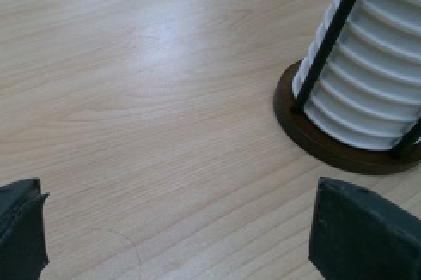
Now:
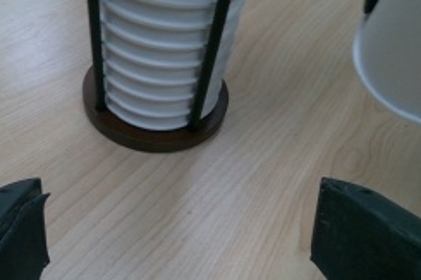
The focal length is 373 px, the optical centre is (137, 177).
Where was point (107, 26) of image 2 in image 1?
[350, 27]
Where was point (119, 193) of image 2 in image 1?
[303, 200]
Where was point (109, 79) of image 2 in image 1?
[322, 83]
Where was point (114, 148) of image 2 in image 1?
[301, 154]
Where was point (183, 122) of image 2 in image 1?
[386, 146]
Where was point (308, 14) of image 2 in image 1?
out of view
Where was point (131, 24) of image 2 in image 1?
[384, 29]
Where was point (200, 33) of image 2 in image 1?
out of view
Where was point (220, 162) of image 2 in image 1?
[419, 198]
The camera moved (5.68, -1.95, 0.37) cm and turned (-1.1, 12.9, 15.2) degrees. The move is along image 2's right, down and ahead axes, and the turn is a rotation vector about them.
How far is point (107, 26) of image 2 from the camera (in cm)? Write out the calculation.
In image 1: (350, 27)
Lens distortion: small
With the camera's turn undone = (350, 27) rotated by (1.1, -12.9, -15.2) degrees = (210, -5)
Shift in x = 210 − 107 = 103 px
Pixels from centre = 210 − 137 = 73 px
Depth = (focal length × move right − pixels from centre × move ahead) / shift = (373 × 5.68 − 73 × 0.37) / 103 = (2118.64 − 27.01) / 103 = 2091.63 / 103 = 20.3 cm
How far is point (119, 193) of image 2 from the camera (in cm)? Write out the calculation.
In image 1: (303, 200)
Lens distortion: small
With the camera's turn undone = (303, 200) rotated by (1.1, -12.9, -15.2) degrees = (210, 161)
Shift in x = 210 − 119 = 91 px
Pixels from centre = 210 − 137 = 73 px
Depth = (focal length × move right − pixels from centre × move ahead) / shift = (373 × 5.68 − 73 × 0.37) / 91 = (2118.64 − 27.01) / 91 = 2091.63 / 91 = 23.0 cm
